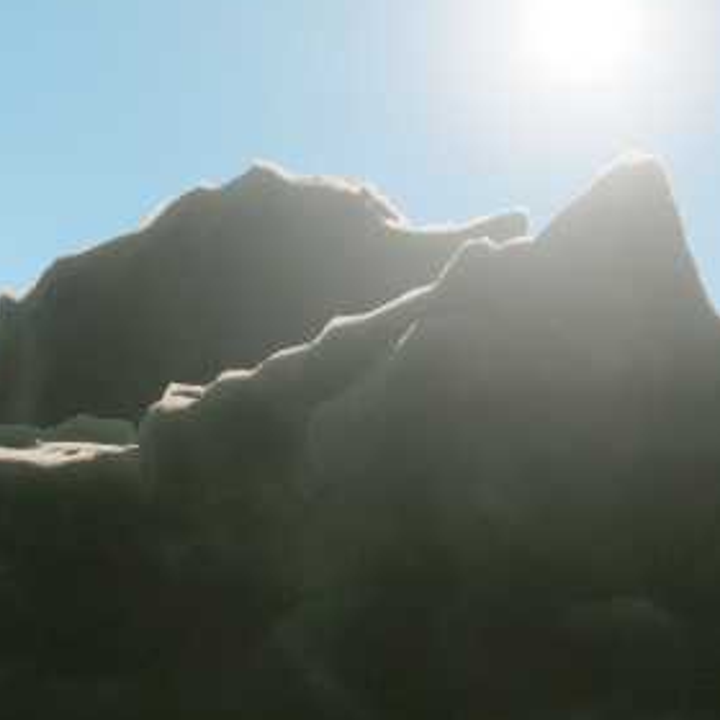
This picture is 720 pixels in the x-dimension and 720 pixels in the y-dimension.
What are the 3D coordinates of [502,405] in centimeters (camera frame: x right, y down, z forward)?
(188, 53, 1092)

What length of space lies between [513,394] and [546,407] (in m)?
0.45

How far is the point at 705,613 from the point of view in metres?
9.76

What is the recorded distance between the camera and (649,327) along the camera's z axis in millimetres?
11430

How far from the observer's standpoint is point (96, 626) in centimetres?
1550

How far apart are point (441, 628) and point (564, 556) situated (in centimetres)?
177

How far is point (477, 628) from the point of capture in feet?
33.8

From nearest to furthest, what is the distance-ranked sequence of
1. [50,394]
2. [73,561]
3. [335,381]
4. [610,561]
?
[610,561], [335,381], [73,561], [50,394]

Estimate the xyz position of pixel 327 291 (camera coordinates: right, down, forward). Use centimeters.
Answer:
(-177, -406, 4717)

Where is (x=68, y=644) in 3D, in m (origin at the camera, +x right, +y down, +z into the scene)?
(-4.97, 4.72, 15.38)

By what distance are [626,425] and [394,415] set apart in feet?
10.3

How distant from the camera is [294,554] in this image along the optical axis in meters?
14.5

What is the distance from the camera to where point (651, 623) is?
900cm

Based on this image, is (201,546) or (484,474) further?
(201,546)

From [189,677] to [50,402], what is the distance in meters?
32.0

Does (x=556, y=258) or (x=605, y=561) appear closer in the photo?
(x=605, y=561)

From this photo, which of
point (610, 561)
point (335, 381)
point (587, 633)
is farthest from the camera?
point (335, 381)

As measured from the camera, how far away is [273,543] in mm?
15118

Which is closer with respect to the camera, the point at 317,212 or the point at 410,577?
the point at 410,577

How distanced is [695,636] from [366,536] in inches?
177

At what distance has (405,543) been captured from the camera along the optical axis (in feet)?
38.1

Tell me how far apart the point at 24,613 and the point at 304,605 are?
19.2ft

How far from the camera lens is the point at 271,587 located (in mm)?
14669
